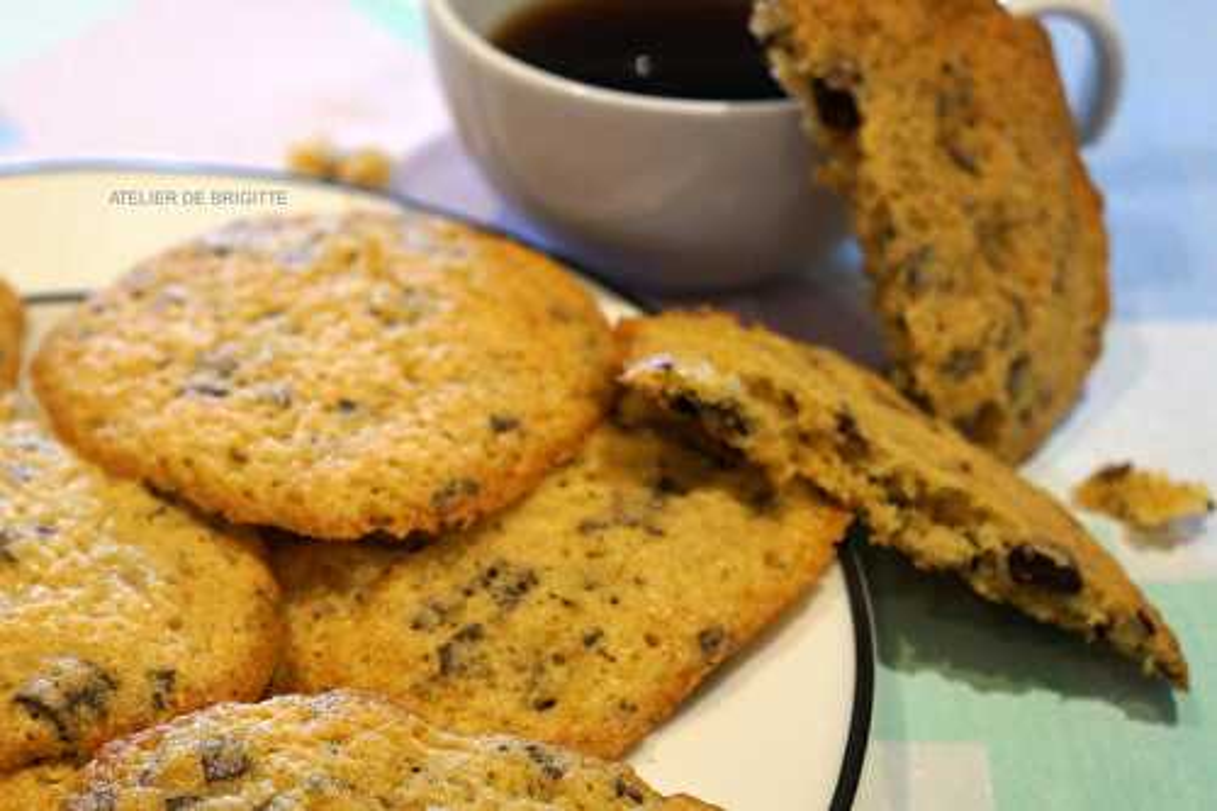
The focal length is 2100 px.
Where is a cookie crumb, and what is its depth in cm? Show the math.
Position in the image: (341, 164)
Endpoints: (288, 154), (390, 171)
Apparent span = sqrt((390 - 288)^2 + (171 - 154)^2) = 103 px
Physical span: about 1.8 cm
Depth = focal length * physical span / apparent span = 2100 * 1.8 / 103 = 36.7 cm
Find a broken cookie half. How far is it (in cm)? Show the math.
Position in the image: (892, 473)
Endpoints: (624, 322), (1184, 663)
Apparent span = sqrt((1184 - 624)^2 + (663 - 322)^2) = 656 px
Physical span: about 8.5 cm
Depth = focal length * physical span / apparent span = 2100 * 8.5 / 656 = 27.2 cm
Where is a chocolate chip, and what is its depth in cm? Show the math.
Position in the image: (69, 697)
Endpoints: (18, 705), (118, 685)
Apparent span = sqrt((118 - 18)^2 + (705 - 685)^2) = 102 px
Physical span: about 1.2 cm
Depth = focal length * physical span / apparent span = 2100 * 1.2 / 102 = 24.7 cm
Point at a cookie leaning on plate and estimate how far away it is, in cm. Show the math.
Position in the image: (332, 373)
Endpoints: (35, 378), (609, 368)
Apparent span = sqrt((609 - 35)^2 + (378 - 368)^2) = 574 px
Physical span: about 7.6 cm
Depth = focal length * physical span / apparent span = 2100 * 7.6 / 574 = 27.8 cm
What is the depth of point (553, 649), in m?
0.26
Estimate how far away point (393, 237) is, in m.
0.30
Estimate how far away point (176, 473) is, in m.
0.27
